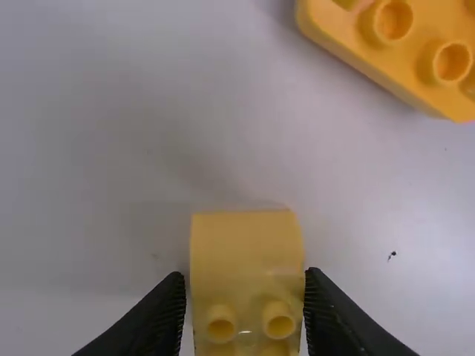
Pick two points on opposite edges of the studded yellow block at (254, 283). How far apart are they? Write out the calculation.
Real span ≈ 3.0 cm
Edges: (191, 283), (303, 283)
Apparent span = 303 - 191 = 112 px
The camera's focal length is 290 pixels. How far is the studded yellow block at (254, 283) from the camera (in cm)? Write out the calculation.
Depth = focal length · real span / apparent span = 290 · 3.0 / 112 = 7.8 cm
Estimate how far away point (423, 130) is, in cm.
8.7
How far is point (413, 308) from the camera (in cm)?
11.0
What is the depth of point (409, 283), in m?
0.106
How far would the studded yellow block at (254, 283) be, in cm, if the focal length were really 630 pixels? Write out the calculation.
Depth = focal length · real span / apparent span = 630 · 3.0 / 112 = 16.9 cm
